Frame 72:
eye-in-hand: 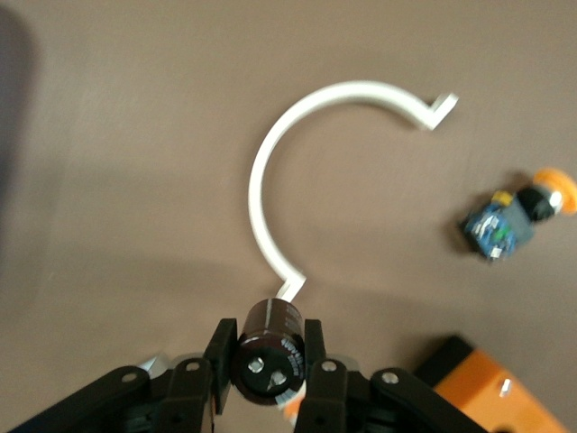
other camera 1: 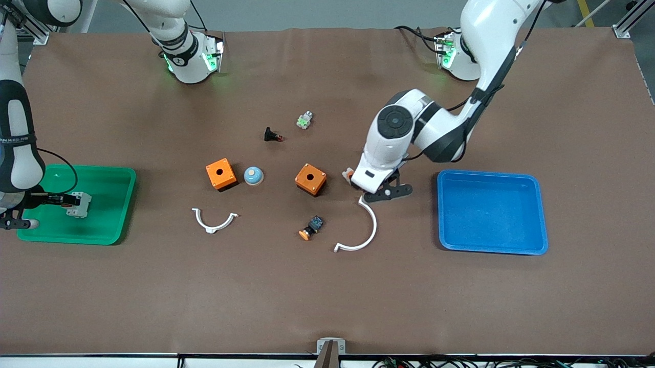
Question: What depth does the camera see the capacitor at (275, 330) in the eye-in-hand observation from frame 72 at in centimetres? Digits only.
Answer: 13.8

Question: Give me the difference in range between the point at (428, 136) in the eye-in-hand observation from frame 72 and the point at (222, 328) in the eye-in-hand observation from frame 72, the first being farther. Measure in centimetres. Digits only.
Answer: 11.9

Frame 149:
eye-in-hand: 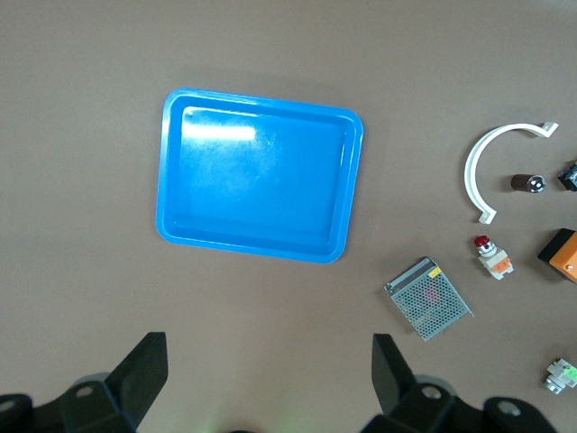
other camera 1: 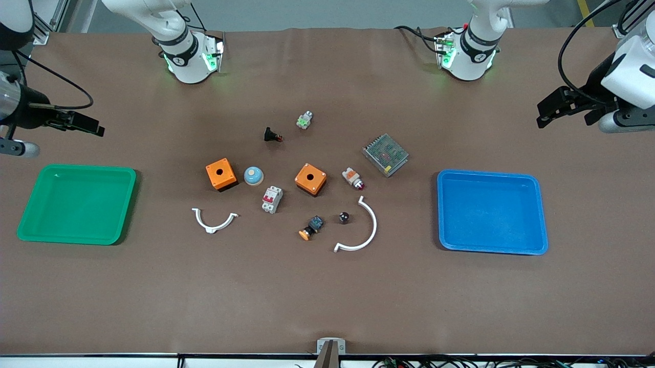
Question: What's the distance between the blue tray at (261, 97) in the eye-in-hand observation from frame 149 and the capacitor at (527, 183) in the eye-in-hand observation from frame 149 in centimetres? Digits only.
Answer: 46.6

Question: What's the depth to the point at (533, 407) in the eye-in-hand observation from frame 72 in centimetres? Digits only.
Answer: 22.9

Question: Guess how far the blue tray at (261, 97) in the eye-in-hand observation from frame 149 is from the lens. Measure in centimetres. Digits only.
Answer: 59.9

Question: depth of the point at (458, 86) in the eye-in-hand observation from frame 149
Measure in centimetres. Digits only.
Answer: 59.0

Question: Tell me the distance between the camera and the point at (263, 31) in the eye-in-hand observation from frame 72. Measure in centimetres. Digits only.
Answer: 26.0

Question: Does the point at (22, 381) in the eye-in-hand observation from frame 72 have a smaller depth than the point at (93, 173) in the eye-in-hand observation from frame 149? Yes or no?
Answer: yes

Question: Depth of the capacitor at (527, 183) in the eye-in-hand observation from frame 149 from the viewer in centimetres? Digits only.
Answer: 57.0

